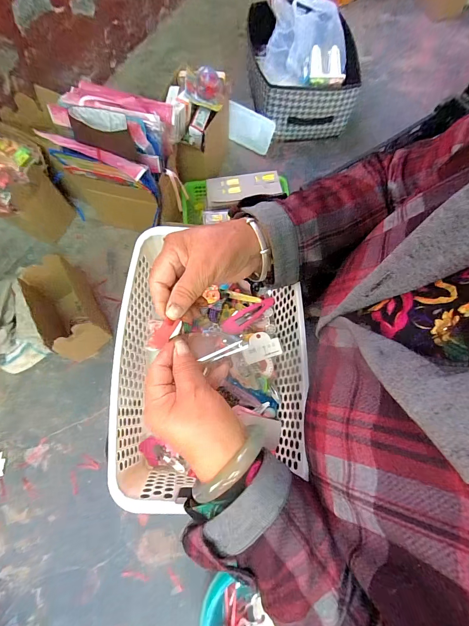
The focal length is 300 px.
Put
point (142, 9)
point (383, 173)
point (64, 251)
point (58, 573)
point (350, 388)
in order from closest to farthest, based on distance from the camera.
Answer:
point (350, 388)
point (383, 173)
point (58, 573)
point (64, 251)
point (142, 9)

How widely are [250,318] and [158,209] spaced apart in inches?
21.04

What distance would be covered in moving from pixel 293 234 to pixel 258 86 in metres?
0.92

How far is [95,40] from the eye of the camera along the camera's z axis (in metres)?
1.10

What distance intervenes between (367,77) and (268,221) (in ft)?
4.64

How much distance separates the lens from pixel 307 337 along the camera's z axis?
325 millimetres

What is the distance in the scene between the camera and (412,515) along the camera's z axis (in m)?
0.17

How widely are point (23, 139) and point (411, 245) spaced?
1001mm

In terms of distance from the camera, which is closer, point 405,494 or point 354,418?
point 405,494

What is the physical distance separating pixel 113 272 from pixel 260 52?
0.97 m

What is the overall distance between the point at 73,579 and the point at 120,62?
5.451 ft

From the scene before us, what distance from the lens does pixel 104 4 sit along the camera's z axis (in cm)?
108.0

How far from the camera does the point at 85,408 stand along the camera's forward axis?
30.93 inches

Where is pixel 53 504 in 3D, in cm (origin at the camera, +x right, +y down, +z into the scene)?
(-43.0, 45.9, 70.1)

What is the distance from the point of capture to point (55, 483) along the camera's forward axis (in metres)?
0.72

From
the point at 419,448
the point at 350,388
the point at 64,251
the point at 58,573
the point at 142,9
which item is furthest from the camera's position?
the point at 142,9

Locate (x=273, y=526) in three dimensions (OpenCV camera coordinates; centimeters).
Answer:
(2.8, 15.5, 20.8)

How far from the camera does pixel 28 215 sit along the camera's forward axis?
2.737ft

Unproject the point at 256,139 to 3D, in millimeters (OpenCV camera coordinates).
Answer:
(78, -603, 1056)

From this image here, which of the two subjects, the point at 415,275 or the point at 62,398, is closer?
the point at 415,275

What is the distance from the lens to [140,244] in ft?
1.11

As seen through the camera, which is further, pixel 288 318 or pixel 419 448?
pixel 288 318

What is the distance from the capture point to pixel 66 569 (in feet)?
2.16
